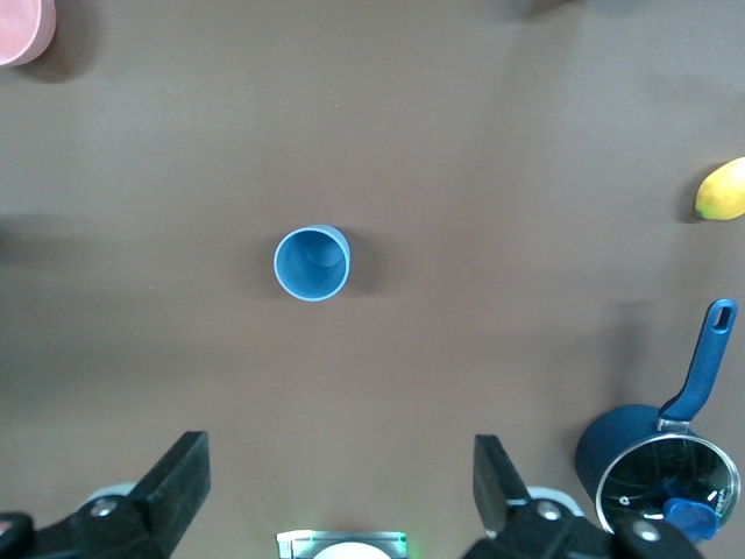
**Question:** How far ahead, along the approach direction, is the cup near (311, 256) from the gripper fingers (mm)?
**Answer:** 421 millimetres.

**Question:** Sideways, where's the cup near (311, 256) compared to the fingertips (mm)?
**Answer:** 67 millimetres to the left.

**Question:** Tell me whether the cup near (311, 256) is above or below the gripper axis in the wrist view, and how far. Answer in mm.
**Answer:** 43 millimetres up.

